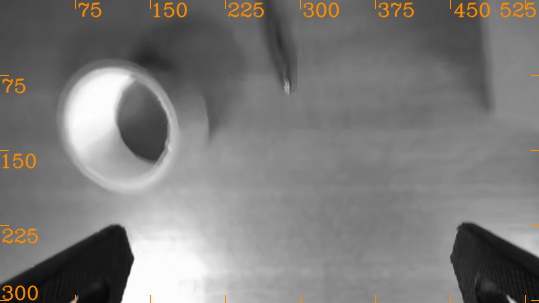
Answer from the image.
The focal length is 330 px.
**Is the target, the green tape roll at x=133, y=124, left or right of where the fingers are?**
Left.

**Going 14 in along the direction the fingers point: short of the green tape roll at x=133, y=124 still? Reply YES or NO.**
NO.

